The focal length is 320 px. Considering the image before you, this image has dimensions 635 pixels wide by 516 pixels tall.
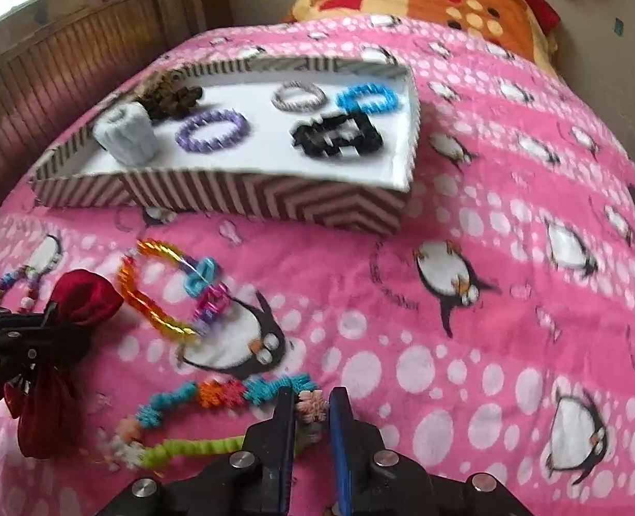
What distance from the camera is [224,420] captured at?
4.75 inches

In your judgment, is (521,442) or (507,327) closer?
(521,442)

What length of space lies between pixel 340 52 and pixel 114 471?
0.509 metres

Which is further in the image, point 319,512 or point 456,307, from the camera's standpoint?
point 456,307

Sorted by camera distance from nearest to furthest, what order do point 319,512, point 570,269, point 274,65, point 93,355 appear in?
point 319,512
point 93,355
point 570,269
point 274,65

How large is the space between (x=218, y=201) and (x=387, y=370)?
137 millimetres

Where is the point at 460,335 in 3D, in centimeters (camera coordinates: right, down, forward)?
(7.1, 3.6, 14.3)

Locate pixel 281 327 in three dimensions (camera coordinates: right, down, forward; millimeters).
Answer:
(-17, 33, 149)

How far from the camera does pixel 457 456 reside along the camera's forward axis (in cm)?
10.7

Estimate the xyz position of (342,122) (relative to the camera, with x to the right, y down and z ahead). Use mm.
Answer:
(21, -116, 252)

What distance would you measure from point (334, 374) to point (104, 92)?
28.95 inches

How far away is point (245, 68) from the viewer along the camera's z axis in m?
0.325

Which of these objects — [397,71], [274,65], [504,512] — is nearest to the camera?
[504,512]

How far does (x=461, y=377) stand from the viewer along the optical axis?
0.130 m

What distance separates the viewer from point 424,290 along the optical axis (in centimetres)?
16.0

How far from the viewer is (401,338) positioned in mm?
144

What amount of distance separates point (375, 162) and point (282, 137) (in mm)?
81

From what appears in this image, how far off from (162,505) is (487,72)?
538mm

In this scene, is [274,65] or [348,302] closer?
[348,302]

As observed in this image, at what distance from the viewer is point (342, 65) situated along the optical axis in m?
0.304

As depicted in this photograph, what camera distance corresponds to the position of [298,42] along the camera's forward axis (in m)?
0.429

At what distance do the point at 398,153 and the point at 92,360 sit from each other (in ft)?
0.818

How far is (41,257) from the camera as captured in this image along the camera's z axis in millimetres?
192
